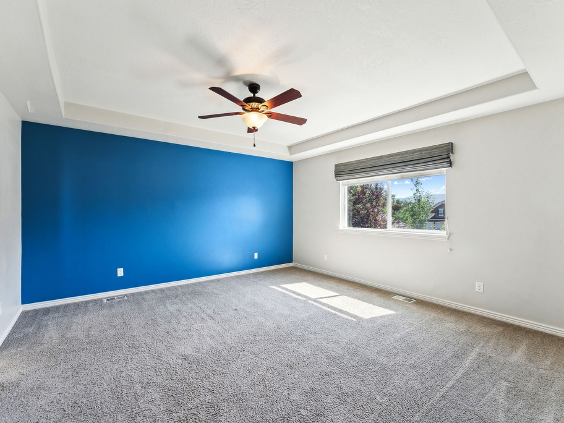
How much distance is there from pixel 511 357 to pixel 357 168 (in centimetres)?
308

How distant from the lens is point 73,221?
357 centimetres

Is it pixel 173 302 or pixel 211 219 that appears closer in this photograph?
pixel 173 302

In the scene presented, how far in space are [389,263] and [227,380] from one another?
3083mm

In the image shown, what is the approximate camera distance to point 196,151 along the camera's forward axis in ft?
15.1

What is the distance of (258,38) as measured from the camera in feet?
6.66

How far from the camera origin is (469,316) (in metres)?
3.21

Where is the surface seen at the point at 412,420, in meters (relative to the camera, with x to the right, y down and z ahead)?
(0.76, 1.22, 1.59)

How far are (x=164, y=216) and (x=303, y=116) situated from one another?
267 centimetres

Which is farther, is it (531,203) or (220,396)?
(531,203)

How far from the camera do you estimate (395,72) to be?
2.55m

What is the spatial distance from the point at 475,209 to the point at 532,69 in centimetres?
161

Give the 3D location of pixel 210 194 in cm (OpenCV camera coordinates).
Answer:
(-129, -30, 478)

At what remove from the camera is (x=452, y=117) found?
3.29m

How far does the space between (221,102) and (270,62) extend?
3.53 feet

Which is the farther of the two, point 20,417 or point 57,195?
point 57,195

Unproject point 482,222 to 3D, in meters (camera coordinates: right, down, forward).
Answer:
(2.37, 0.13, 3.27)

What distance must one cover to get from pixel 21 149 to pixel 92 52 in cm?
203

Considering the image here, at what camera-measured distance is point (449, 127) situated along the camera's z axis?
11.7ft

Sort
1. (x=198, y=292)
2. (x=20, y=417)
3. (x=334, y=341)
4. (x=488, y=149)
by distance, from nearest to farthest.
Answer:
(x=20, y=417) → (x=334, y=341) → (x=488, y=149) → (x=198, y=292)

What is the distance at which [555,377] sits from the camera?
2043 mm

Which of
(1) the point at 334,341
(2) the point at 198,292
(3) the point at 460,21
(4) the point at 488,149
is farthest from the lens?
(2) the point at 198,292

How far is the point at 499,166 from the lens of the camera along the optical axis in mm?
3127
